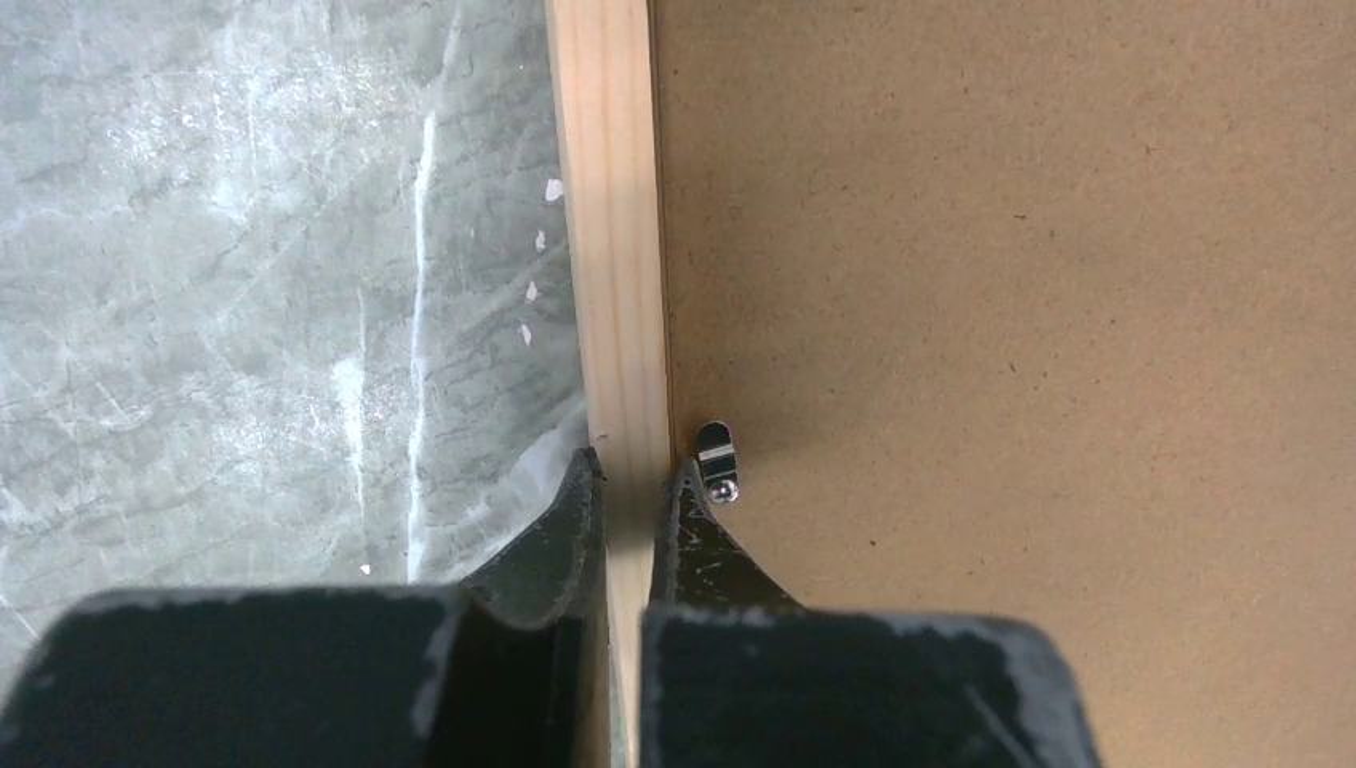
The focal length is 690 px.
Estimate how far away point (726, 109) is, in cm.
13.1
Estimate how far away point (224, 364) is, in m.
0.131
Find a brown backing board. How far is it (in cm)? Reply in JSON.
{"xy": [1009, 199], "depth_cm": 14.7}
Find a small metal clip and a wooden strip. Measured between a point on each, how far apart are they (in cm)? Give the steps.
Small metal clip: at (718, 464), depth: about 15.9 cm
Wooden strip: at (619, 156), depth: about 11.4 cm
Offset in the image plane: about 5.9 cm
Depth offset = 15.9 - 11.4 = 4.5 cm
Straight-line distance = sqrt(offset in the image plane^2 + depth offset^2) = sqrt(5.9^2 + 4.5^2) = 7.4 cm
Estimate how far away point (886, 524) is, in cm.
17.5
